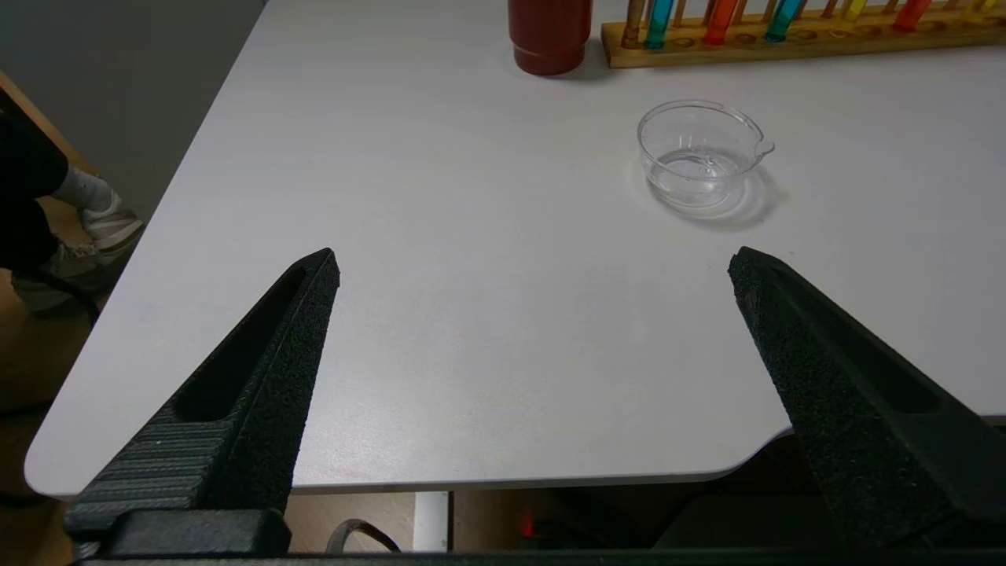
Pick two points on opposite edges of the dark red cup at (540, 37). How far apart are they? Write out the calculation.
Real size ≈ 7.2 cm
Opposite edges: (511, 37), (588, 37)
Size in the image = 588 - 511 = 77 px
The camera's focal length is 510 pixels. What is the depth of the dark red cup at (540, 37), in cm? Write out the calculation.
Distance from the camera = focal length * real size / size in the image = 510 * 7.2 / 77 = 47.7 cm
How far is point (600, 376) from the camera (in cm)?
29.4
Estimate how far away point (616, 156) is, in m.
0.399
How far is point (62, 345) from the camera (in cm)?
136.9
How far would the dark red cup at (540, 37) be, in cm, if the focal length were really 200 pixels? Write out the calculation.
Distance from the camera = focal length * real size / size in the image = 200 * 7.2 / 77 = 18.7 cm
